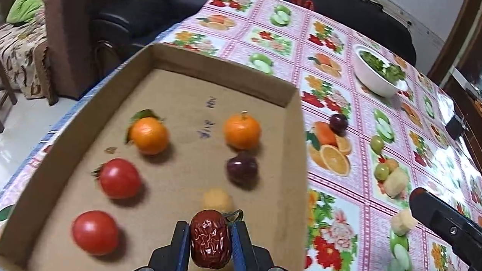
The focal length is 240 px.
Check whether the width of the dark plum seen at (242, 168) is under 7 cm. Yes
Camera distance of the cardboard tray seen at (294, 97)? 27.6 cm
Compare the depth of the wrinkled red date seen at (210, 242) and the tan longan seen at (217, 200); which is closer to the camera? The wrinkled red date
